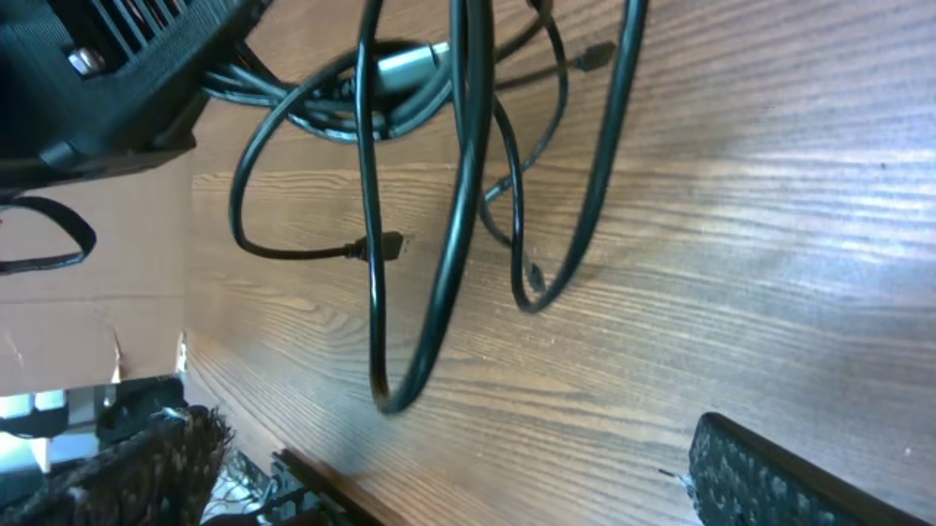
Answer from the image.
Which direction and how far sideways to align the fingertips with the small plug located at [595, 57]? Right by 0.089 m.
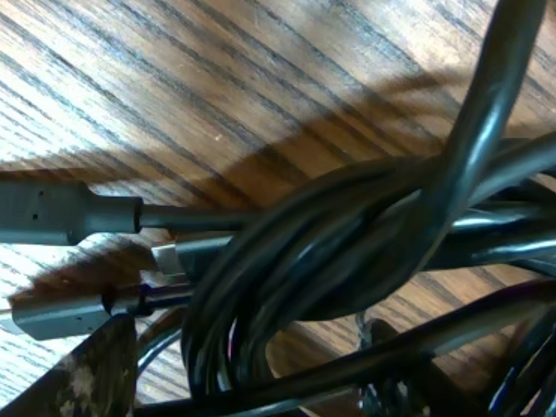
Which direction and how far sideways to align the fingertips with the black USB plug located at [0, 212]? Left by 0.048 m.
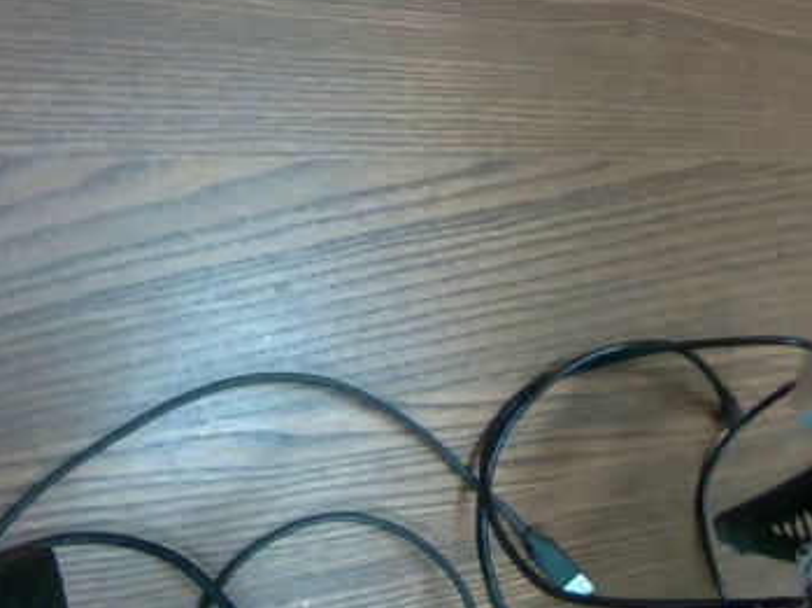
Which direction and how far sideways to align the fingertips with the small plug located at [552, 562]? Right by 0.054 m.
